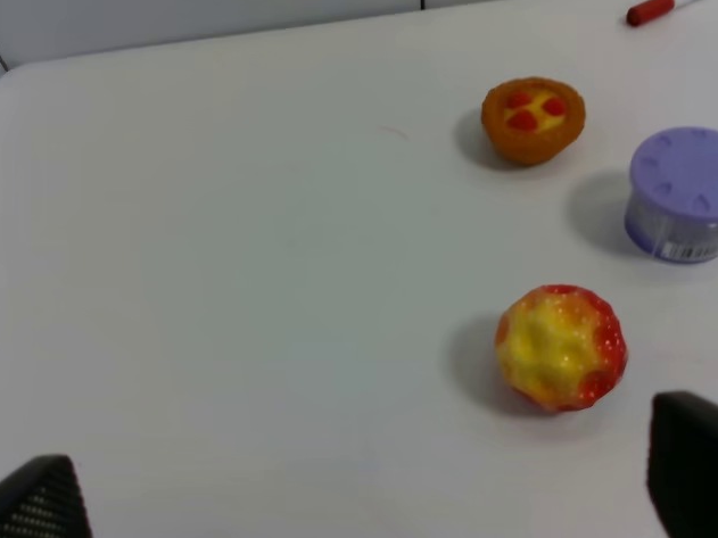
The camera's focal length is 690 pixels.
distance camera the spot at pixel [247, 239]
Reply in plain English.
From where the picture was taken, the spot at pixel [247, 239] is about 19.6 inches away.
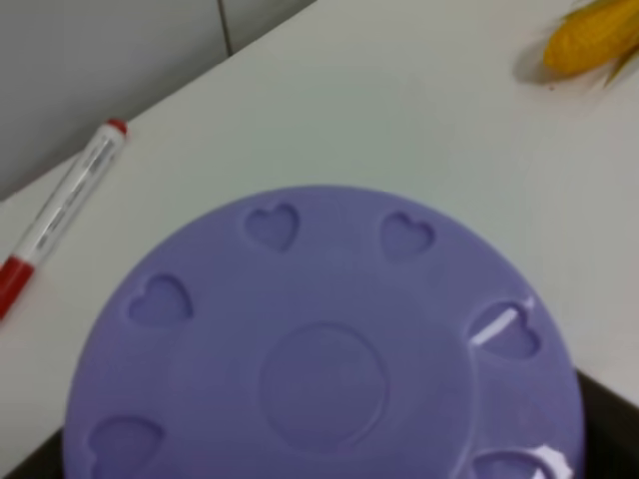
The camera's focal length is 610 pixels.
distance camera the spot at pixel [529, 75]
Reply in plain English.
From where the picture was taken, the spot at pixel [529, 75] is about 18.2 inches away.
